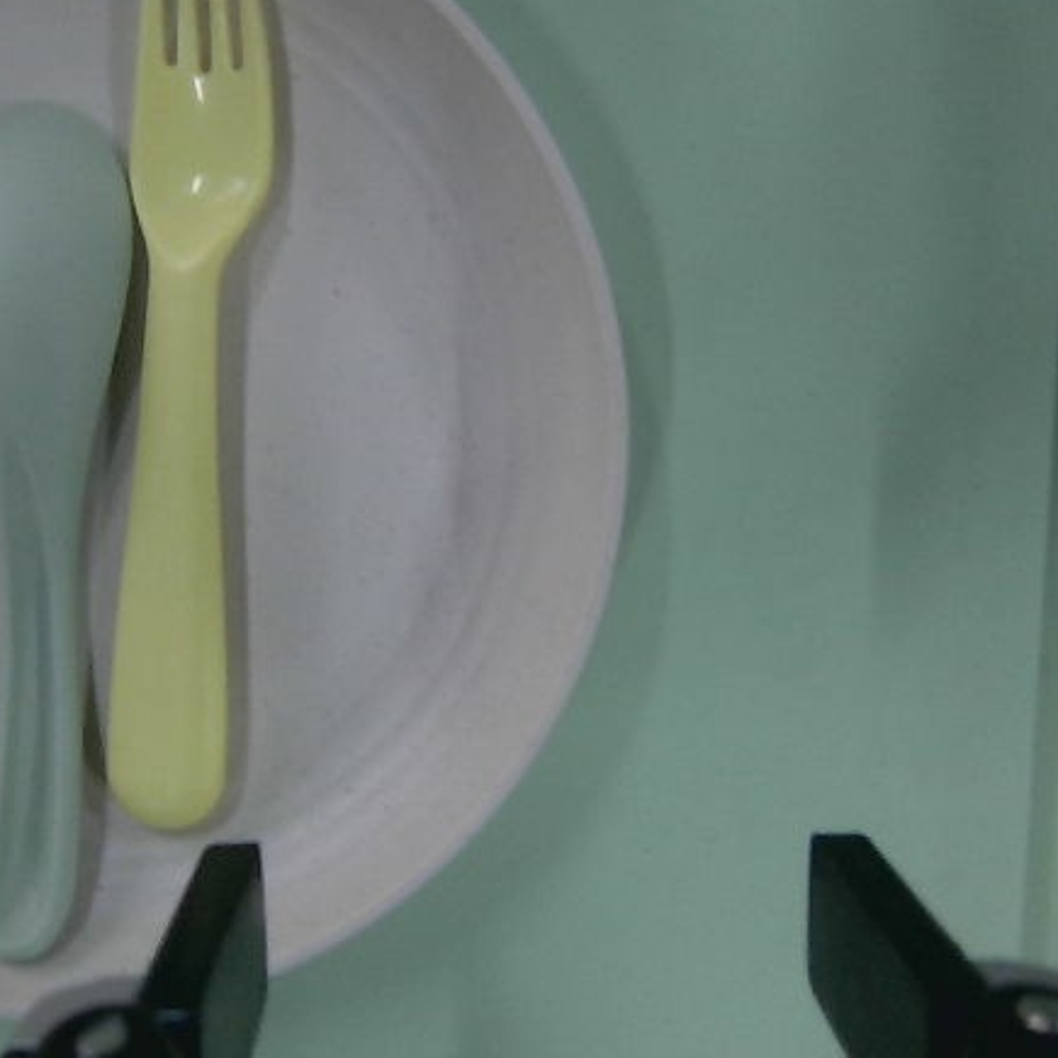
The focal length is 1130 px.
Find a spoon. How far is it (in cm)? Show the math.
Position in the image: (30, 237)
Edges: (26, 103), (26, 959)
Size in the image = 959 − 103 = 856 px
Real size ≈ 15.4 cm
Distance = focal length × real size ÷ size in the image = 1130 × 15.4 ÷ 856 = 20.3 cm
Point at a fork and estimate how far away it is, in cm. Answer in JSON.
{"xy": [203, 127], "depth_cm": 19.8}
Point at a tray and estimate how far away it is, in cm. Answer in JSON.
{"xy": [867, 127], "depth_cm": 21.1}
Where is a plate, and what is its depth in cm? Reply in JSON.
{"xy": [429, 395], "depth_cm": 21.1}
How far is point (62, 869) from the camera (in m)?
0.212
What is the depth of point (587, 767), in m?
0.222
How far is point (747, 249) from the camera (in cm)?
21.3
